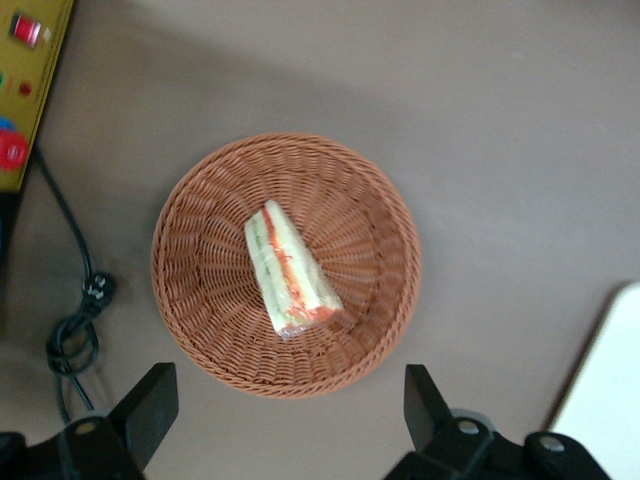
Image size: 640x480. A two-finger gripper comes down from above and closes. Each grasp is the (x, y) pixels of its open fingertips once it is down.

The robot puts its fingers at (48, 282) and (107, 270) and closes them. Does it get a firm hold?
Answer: No

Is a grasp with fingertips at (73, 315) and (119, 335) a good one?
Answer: No

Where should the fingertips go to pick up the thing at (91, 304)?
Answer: [[78, 288], [120, 302]]

